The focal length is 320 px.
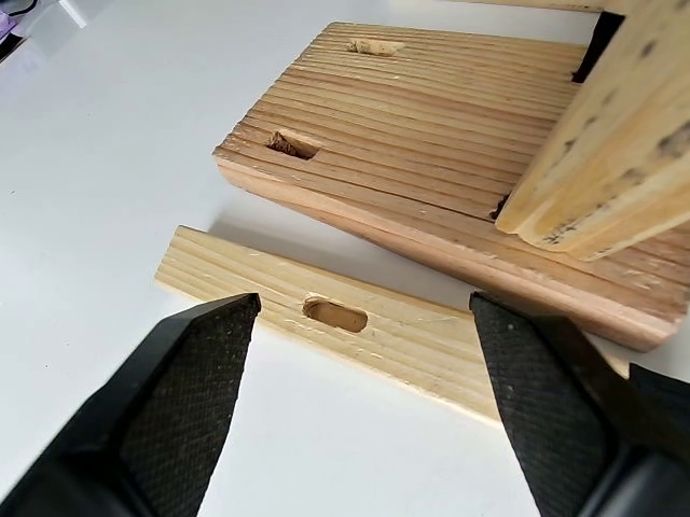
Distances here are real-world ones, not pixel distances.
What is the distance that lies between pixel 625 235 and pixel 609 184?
25 millimetres

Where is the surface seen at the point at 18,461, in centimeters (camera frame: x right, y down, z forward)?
(-18.3, 10.0, 17.3)

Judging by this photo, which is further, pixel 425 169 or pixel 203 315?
pixel 425 169

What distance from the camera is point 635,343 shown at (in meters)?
0.125

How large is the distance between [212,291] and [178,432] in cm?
12.3

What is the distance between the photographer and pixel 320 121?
7.82 inches

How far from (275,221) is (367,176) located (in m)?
0.073

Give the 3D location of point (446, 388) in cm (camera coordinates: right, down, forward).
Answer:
(3.6, 4.2, 12.7)

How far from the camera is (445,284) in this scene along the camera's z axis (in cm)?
16.3

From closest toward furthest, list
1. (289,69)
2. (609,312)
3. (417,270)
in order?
(609,312), (417,270), (289,69)

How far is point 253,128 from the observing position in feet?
0.685

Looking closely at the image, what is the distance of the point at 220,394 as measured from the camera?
0.251ft

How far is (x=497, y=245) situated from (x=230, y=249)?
0.447ft

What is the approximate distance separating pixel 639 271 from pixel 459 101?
0.123 meters

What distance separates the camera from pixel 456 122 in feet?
0.573

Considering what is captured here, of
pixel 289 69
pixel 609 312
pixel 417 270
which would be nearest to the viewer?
pixel 609 312

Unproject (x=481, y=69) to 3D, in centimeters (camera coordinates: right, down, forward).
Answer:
(7.4, -12.3, 19.1)

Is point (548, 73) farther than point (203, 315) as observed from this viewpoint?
Yes

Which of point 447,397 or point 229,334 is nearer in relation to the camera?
point 229,334

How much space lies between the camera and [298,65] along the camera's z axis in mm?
235

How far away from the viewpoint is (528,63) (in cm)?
18.7

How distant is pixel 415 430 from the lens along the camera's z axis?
0.134 metres
